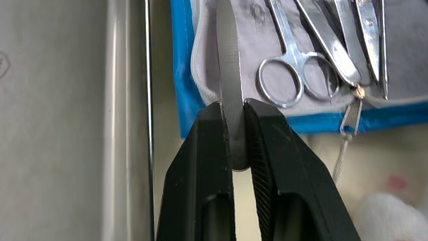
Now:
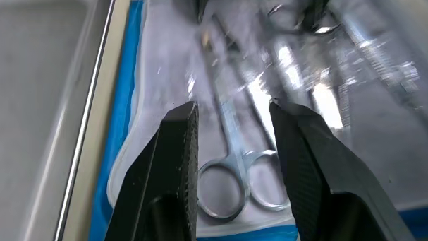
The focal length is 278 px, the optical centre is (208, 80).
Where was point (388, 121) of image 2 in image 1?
[418, 30]
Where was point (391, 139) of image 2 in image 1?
[420, 45]
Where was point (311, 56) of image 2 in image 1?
out of view
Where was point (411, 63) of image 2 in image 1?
out of view
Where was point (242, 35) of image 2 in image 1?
out of view
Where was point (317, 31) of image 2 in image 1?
out of view
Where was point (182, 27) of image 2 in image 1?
out of view
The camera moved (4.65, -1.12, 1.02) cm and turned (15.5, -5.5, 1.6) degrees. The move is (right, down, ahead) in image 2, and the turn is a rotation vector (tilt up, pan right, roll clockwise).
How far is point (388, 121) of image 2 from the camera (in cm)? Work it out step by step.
Same point in image 1: (418, 30)
Lens distortion: small
Corrected for the turn = (418, 30) rotated by (-15.5, 5.5, -1.6) degrees = (459, 98)
Parallax in x = 459 - 388 = 71 px
Pixels from centre = 459 - 208 = 251 px
Depth = (focal length * move right - pixels from centre * move ahead) / parallax = (278 * 4.65 - 251 * 1.02) / 71 = (1292.7 - 256.02) / 71 = 1036.68 / 71 = 14.6 cm
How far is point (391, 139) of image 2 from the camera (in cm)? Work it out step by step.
Same point in image 1: (420, 45)
Lens distortion: small
Corrected for the turn = (420, 45) rotated by (-15.5, 5.5, -1.6) degrees = (465, 114)
Parallax in x = 465 - 391 = 74 px
Pixels from centre = 465 - 208 = 257 px
Depth = (focal length * move right - pixels from centre * move ahead) / parallax = (278 * 4.65 - 257 * 1.02) / 74 = (1292.7 - 262.14) / 74 = 1030.56 / 74 = 13.9 cm
